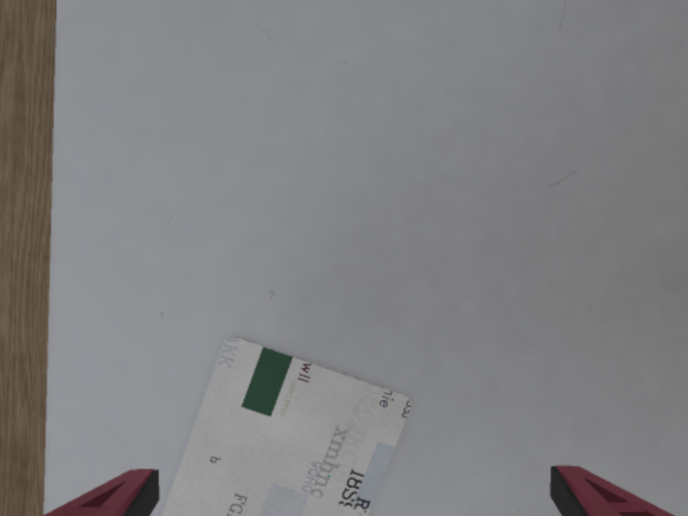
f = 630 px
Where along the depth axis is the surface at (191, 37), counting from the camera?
6.3 in.
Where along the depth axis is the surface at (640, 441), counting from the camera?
7.0 in.
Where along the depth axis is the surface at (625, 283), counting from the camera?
6.7 in.
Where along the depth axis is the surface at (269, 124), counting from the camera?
6.4 in.
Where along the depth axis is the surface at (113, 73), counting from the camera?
6.3 in.
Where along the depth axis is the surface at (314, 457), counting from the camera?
7.0 in.
